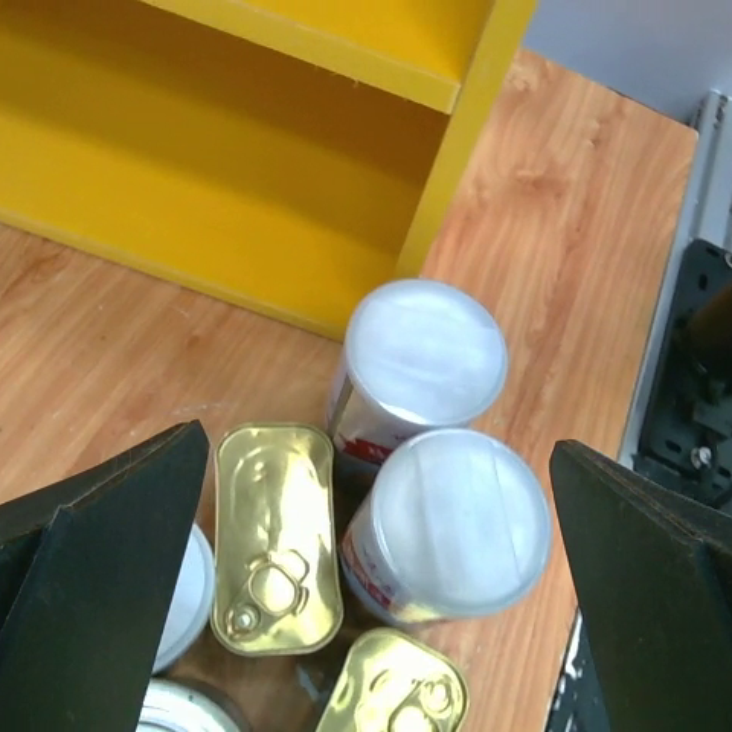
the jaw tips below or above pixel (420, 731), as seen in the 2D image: above
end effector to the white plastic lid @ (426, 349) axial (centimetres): 7.5
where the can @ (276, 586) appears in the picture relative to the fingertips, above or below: below
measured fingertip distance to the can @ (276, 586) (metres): 0.130
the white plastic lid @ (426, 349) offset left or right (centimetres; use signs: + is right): 1.7
